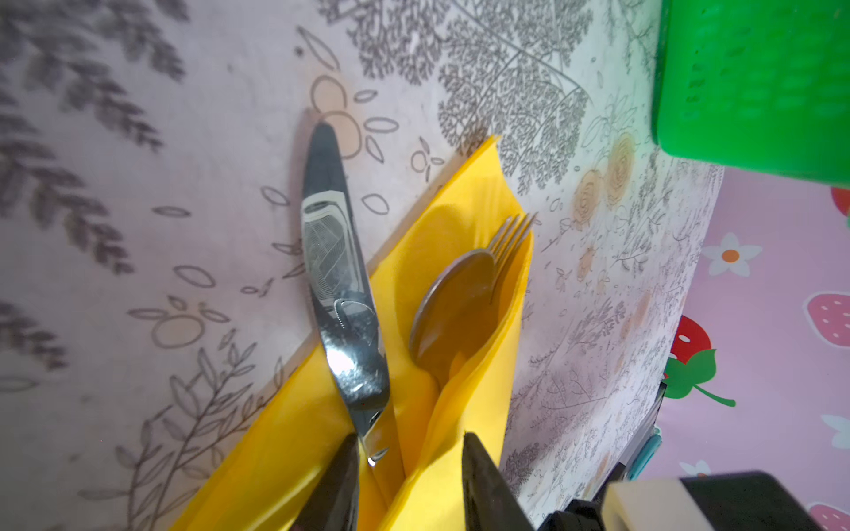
**If this photo were printed and then turned round through a half circle, which side would the napkin @ (x=284, y=450) be on, left or right?**
Right.

**Suppose a person claims the knife @ (x=335, y=275) is farther from the lens than the fork @ (x=510, y=235). Is that person right or wrong?**
Wrong.

**If a person described the knife @ (x=335, y=275) as being to the left of the fork @ (x=510, y=235) here, did they make an error?**
No.

